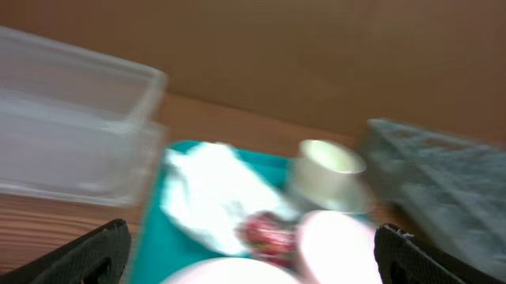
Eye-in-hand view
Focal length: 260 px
**Question:** how far sideways is the white napkin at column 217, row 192 from the tool tip
**Answer:** It's 44 millimeters to the left.

**Question:** How far ahead of the fingertips, along the approach axis, is the white napkin?
**Answer:** 180 millimeters along the approach axis.

